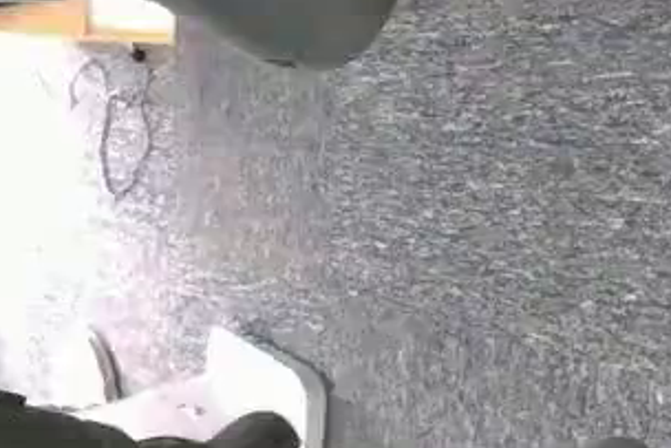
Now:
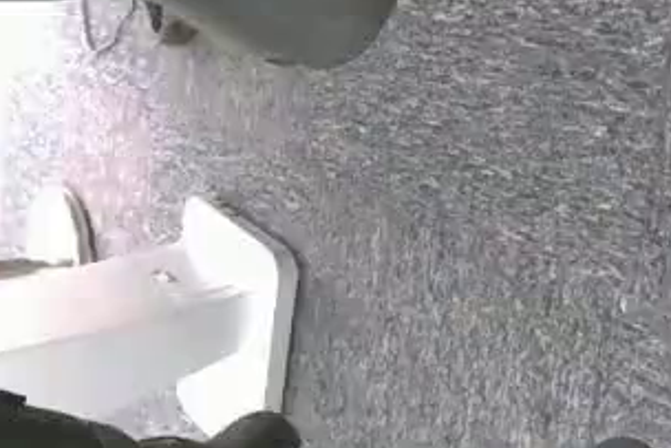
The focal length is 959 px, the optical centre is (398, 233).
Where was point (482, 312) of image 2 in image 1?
[516, 418]
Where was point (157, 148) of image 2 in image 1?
[179, 284]
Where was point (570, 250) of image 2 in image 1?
[600, 346]
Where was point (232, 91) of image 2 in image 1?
[250, 220]
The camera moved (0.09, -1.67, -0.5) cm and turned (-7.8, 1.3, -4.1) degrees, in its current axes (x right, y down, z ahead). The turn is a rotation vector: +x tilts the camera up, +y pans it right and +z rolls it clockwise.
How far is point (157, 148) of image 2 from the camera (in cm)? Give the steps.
Match in image 1: (179, 284)
Lens distortion: small
Without the rotation = (179, 284) rotated by (7.8, -1.3, 4.1) degrees = (157, 136)
Parallax in y = 136 - 148 = -12 px
Pixels from centre = 136 - 233 = -97 px
Depth = (focal length · move down - pixels from centre · move ahead) / parallax = (959 · (-1.67) - (-97) · (-0.5)) / (-12) = (-1601.53 - 48.5) / (-12) = -1650.03 / (-12) = 137.5 cm
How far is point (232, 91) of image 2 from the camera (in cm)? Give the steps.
Match in image 1: (250, 220)
Lens distortion: small
Without the rotation = (250, 220) rotated by (7.8, -1.3, 4.1) degrees = (232, 77)
Parallax in y = 77 - 91 = -14 px
Pixels from centre = 77 - 233 = -156 px
Depth = (focal length · move down - pixels from centre · move ahead) / parallax = (959 · (-1.67) - (-156) · (-0.5)) / (-14) = (-1601.53 - 78) / (-14) = -1679.53 / (-14) = 120.0 cm
